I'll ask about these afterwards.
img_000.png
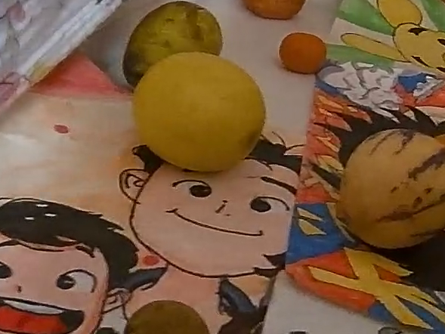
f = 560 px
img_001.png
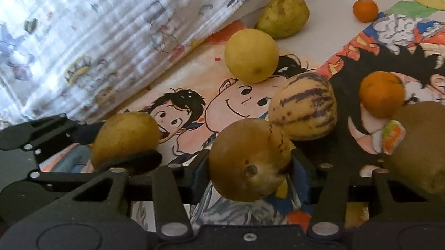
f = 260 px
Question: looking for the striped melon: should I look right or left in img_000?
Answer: Right.

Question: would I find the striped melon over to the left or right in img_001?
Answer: Right.

